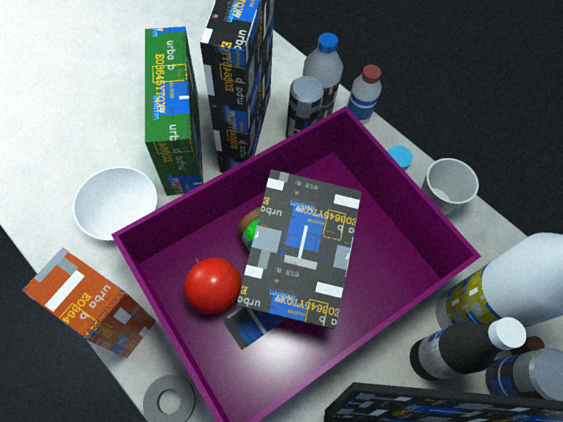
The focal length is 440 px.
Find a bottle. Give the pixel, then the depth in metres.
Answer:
(365,93), 0.752 metres

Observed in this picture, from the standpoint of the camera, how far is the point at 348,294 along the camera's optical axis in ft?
2.25

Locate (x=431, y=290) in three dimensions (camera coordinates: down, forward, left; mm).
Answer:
(104, 573, -195)

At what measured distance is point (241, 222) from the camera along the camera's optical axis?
667 mm

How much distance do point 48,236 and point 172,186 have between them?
0.703ft

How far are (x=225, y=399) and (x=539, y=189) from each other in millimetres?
1605

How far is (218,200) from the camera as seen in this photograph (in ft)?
2.22

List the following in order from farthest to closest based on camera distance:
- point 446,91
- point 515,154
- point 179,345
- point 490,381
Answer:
point 446,91 > point 515,154 > point 490,381 > point 179,345

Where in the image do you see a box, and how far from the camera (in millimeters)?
[172, 110], 623 millimeters

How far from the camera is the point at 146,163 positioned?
77.0 centimetres

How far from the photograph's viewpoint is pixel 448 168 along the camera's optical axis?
2.384 ft

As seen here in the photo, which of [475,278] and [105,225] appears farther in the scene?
[105,225]

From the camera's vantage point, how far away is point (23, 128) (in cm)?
78.8

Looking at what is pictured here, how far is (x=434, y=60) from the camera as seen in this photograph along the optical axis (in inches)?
78.62

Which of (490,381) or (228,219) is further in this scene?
(228,219)

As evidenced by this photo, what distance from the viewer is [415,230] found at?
2.270 feet

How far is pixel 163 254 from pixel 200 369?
18.7 centimetres

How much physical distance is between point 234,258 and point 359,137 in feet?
0.90

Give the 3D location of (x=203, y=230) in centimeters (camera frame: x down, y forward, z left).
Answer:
(3.1, 71.8, 12.9)

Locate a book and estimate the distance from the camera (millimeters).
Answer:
(301, 250), 607 millimeters
